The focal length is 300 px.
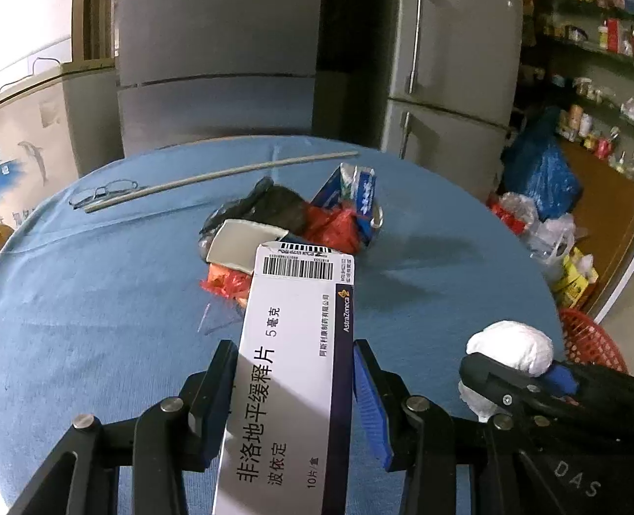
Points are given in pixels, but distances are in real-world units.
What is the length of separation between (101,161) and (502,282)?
50.07 inches

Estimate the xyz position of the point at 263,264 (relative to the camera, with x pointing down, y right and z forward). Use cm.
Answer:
(0.3, -2.3, 13.0)

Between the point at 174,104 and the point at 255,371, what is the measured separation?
2.733ft

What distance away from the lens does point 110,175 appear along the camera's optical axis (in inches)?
19.46

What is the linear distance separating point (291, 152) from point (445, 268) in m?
0.43

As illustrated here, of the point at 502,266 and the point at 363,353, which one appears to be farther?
the point at 502,266

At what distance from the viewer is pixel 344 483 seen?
0.08 metres

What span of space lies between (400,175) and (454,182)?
55.6cm

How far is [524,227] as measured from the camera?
3.443 ft

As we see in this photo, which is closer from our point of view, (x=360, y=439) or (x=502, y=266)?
(x=360, y=439)

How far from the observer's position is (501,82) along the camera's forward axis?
78.3 centimetres

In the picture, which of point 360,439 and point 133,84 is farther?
point 133,84

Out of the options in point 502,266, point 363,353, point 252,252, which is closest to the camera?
point 363,353

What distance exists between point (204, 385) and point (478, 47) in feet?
3.66

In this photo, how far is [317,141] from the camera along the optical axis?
28.56 inches

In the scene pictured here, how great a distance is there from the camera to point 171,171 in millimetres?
505

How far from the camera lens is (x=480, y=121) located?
2.866ft

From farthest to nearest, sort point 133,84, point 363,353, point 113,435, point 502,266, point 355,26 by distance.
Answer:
point 355,26, point 133,84, point 502,266, point 363,353, point 113,435

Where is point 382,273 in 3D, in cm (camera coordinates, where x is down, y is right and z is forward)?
(1.7, 7.0, 31.9)

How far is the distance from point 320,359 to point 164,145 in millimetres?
863

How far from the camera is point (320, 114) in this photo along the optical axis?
1.42m

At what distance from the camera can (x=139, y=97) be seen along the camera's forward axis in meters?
0.65

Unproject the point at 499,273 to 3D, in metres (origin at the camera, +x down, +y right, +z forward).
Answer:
(0.019, 0.242, 0.344)
